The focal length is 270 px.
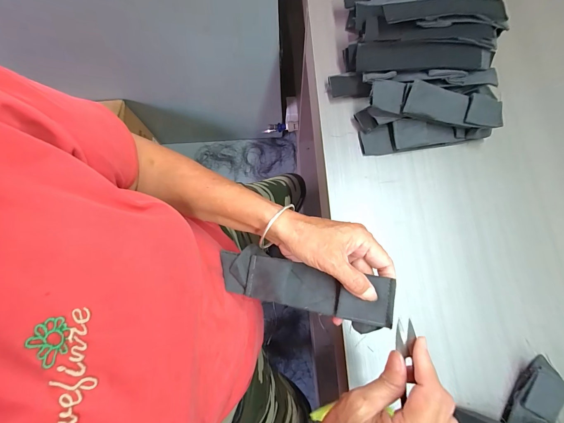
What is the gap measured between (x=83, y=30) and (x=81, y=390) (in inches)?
35.76

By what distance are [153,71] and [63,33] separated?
222 millimetres

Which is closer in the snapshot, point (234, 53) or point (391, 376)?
point (391, 376)

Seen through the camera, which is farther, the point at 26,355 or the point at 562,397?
the point at 562,397

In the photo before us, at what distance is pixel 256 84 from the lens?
0.92 metres

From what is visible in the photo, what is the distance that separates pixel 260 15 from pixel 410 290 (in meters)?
0.74

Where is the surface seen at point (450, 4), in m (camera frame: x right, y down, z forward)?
(0.247, -0.303, 0.400)

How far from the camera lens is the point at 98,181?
0.18 metres

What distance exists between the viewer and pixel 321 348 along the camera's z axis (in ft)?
2.87

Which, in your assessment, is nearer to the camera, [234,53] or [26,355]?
[26,355]

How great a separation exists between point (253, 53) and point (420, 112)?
1.988ft

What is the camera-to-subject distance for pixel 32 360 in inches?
5.49

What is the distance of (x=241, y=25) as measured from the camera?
2.436 ft

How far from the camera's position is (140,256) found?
19.7 centimetres

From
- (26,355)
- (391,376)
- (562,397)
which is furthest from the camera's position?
(562,397)

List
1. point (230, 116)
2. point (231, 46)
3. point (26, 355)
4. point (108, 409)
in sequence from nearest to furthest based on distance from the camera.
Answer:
point (26, 355) < point (108, 409) < point (231, 46) < point (230, 116)

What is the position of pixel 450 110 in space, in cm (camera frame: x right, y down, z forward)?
(25.4, -15.2, 40.9)

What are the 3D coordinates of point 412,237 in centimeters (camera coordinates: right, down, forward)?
(20.7, 4.2, 43.1)

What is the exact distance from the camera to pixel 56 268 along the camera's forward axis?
0.509 ft

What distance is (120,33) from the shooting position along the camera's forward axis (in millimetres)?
744

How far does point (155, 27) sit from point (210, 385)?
860mm

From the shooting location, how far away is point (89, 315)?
0.546ft

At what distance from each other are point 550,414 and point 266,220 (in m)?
0.42
